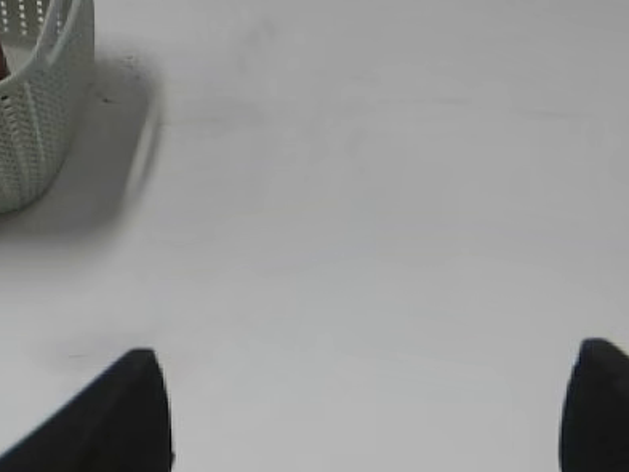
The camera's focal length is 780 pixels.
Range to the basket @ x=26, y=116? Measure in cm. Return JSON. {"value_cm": 34.1}
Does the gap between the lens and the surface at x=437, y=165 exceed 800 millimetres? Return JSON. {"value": false}
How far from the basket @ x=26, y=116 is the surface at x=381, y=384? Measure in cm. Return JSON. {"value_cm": 18.6}
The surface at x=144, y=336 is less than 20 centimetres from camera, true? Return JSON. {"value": false}
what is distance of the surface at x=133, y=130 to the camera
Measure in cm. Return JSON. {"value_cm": 43.7}
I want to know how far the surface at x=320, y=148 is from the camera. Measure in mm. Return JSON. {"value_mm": 427}
